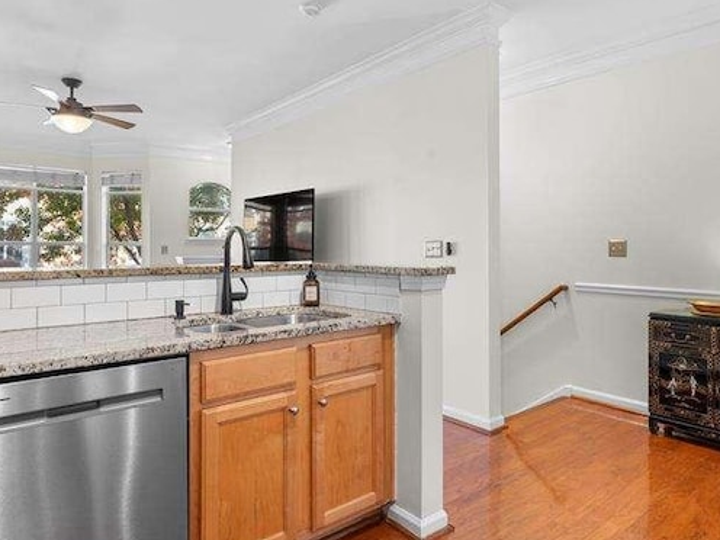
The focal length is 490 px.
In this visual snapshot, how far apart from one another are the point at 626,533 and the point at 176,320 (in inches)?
83.4

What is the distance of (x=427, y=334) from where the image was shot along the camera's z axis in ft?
7.01

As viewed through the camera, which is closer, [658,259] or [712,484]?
[712,484]

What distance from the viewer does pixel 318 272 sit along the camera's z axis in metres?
2.60

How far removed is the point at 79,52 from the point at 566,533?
4.81 metres

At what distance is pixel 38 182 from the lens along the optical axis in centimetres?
747

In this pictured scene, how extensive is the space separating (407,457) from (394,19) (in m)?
2.83

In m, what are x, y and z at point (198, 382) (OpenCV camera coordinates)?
(-0.54, 0.37, 1.67)

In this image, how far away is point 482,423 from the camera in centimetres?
336

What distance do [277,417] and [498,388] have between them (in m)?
2.01

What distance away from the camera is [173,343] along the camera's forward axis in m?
1.62

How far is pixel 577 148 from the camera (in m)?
3.95

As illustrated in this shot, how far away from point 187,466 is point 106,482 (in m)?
0.24

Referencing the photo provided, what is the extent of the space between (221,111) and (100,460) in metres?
5.15

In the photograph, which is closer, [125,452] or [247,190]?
[125,452]

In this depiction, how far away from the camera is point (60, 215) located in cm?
769

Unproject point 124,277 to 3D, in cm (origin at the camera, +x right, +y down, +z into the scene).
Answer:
(-97, 3, 204)

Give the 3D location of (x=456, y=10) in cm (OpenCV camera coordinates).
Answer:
(65, -173, 325)

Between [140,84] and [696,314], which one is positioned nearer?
[696,314]

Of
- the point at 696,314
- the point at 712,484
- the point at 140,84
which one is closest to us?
the point at 712,484

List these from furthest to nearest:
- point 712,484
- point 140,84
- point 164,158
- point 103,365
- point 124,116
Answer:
point 164,158 → point 124,116 → point 140,84 → point 712,484 → point 103,365

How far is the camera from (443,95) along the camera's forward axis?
141 inches

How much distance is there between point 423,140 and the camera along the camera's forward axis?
12.4 ft
